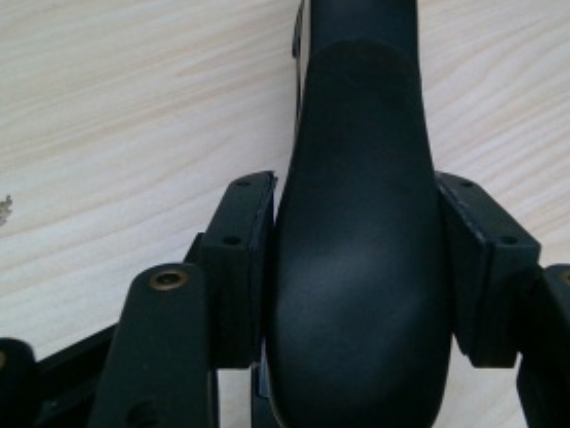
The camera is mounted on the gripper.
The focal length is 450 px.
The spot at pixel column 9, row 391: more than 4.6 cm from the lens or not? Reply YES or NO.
YES.
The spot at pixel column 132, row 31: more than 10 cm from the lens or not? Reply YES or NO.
YES.
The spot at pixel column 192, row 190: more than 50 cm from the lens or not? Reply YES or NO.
NO.
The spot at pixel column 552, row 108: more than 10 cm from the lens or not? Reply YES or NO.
YES.
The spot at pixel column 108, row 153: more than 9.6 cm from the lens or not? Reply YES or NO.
YES.
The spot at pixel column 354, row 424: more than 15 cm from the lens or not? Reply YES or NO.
NO.
